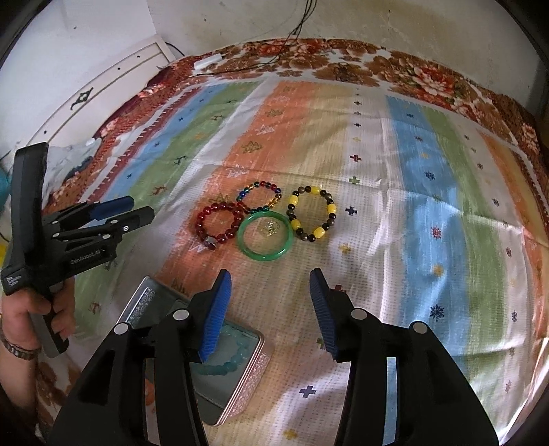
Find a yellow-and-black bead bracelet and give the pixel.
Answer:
(312, 214)

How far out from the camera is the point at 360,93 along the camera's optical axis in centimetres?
47.1

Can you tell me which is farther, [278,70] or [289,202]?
[278,70]

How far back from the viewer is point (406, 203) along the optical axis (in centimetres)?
26.9

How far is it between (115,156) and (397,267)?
72.2 cm

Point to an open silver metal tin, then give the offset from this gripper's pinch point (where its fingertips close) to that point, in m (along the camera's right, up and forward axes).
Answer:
(246,387), offset (-0.023, -0.095, 0.004)

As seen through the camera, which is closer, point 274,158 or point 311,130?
point 274,158

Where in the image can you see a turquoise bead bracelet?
(226, 360)

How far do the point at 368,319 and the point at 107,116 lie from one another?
1.123 metres

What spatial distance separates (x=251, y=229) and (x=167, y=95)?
751mm

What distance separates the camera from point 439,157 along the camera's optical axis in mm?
315

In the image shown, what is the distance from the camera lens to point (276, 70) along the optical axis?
615mm

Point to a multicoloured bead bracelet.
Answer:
(259,197)

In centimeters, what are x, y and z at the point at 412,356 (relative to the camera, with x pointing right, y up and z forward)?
(4.7, -4.5, 4.9)

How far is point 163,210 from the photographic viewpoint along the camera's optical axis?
1.059ft

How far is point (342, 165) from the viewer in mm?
325

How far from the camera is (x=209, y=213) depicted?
30.9 cm

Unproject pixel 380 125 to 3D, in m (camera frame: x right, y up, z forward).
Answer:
(0.232, 0.218, 0.382)

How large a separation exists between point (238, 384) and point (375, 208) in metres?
0.269

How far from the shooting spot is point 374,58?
1.832 ft

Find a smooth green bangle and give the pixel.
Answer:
(266, 237)

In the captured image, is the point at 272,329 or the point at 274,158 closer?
the point at 272,329

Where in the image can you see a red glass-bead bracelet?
[217,223]
